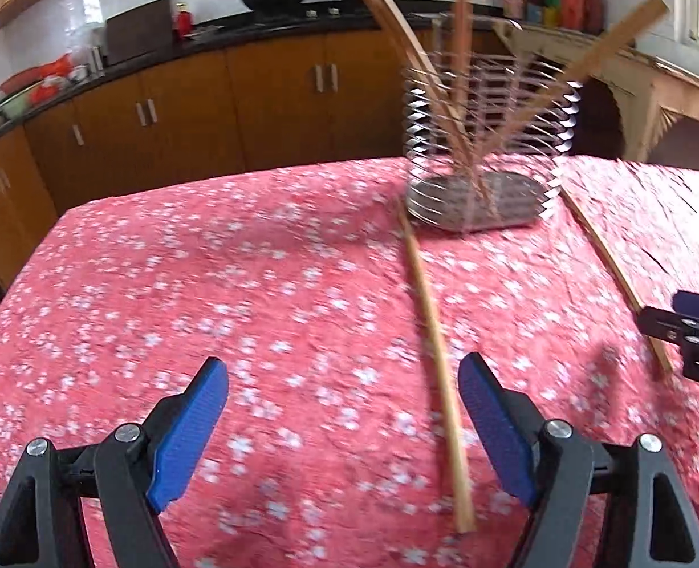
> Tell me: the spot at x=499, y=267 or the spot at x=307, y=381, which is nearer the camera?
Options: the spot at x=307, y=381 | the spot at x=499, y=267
the spot at x=307, y=381
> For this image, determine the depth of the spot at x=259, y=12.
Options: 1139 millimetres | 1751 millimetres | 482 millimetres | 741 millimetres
1139 millimetres
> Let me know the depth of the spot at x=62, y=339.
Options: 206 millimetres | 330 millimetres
206 millimetres
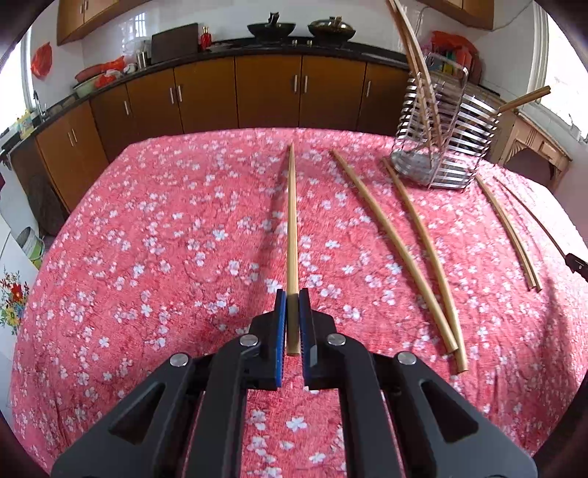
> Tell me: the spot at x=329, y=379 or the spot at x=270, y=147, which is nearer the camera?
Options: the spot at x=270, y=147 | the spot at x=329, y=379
the spot at x=329, y=379
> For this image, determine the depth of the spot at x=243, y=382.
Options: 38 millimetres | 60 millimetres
60 millimetres
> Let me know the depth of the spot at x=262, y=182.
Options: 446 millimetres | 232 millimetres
232 millimetres
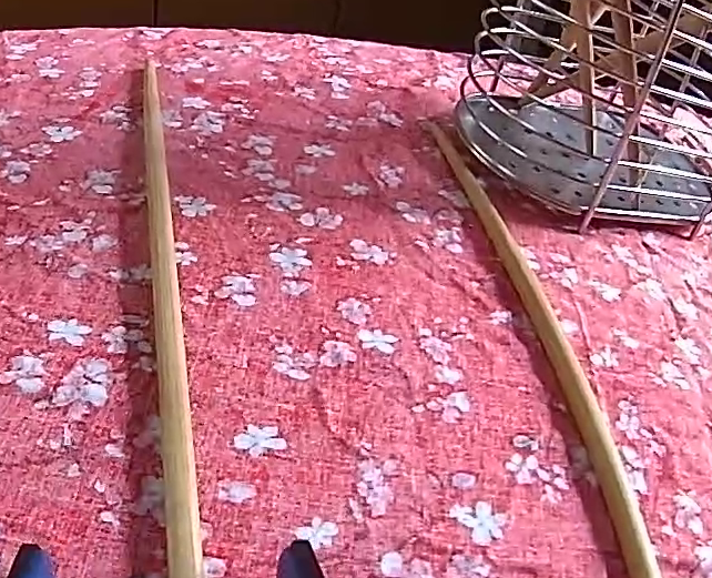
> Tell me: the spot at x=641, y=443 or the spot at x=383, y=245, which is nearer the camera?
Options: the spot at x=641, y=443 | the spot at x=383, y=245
the spot at x=641, y=443
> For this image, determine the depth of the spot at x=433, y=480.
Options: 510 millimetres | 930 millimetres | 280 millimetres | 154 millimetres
154 millimetres
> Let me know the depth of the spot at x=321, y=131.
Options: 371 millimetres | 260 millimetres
260 millimetres
